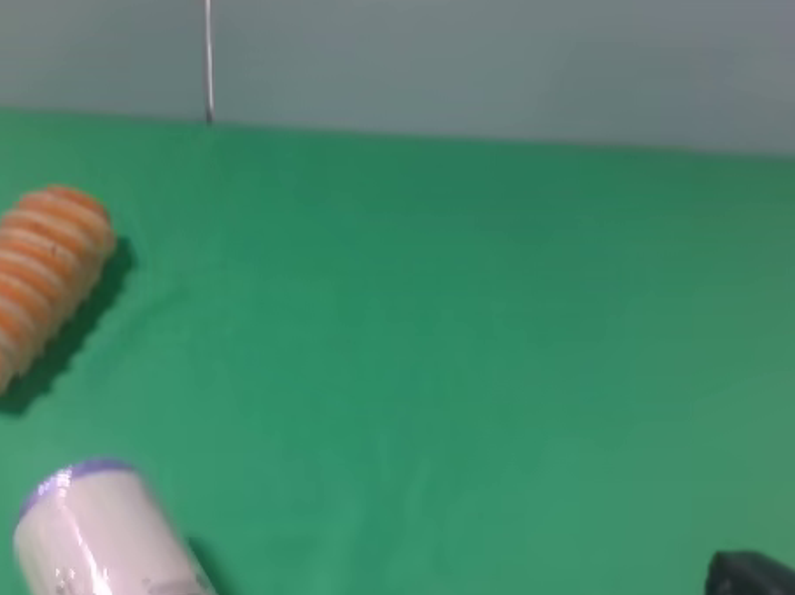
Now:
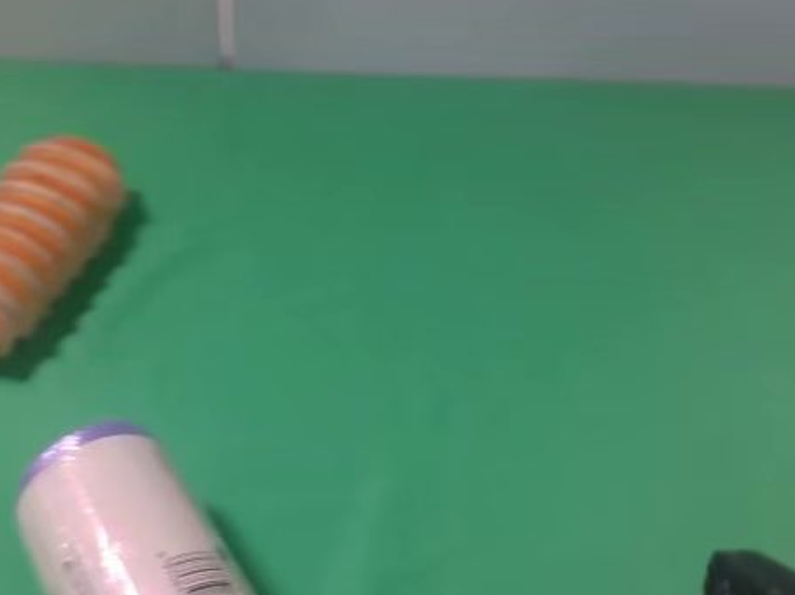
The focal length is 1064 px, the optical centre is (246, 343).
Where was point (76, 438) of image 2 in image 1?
[68, 472]
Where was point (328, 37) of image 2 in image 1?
[306, 93]
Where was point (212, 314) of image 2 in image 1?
[195, 354]
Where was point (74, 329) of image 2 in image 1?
[67, 368]
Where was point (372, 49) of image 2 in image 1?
[347, 105]
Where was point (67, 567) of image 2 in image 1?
[60, 591]
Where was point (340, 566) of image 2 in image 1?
[309, 592]
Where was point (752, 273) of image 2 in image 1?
[693, 323]
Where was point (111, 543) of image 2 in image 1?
[100, 570]
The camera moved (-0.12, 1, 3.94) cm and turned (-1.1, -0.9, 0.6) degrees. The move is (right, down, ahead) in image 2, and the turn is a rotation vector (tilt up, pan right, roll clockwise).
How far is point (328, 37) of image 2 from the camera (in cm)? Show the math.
Match in image 1: (306, 93)
Lens distortion: small
Corrected for the turn = (306, 93) rotated by (1.1, 0.9, -0.6) degrees = (320, 70)
Parallax in y = 70 - 37 = 33 px
Pixels from centre = 70 - 343 = -273 px
Depth = (focal length * move down - pixels from centre * move ahead) / parallax = (1064 * 1 - (-273) * 3.94) / 33 = (1064 - (-1075.62)) / 33 = 2139.62 / 33 = 64.8 cm
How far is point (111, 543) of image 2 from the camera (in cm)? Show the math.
Match in image 1: (100, 570)
Lens distortion: small
Corrected for the turn = (100, 570) rotated by (1.1, 0.9, -0.6) degrees = (120, 550)
Parallax in x = 120 - 111 = 9 px, too small to triangulate
Depth by eye ≈ 35.4 cm
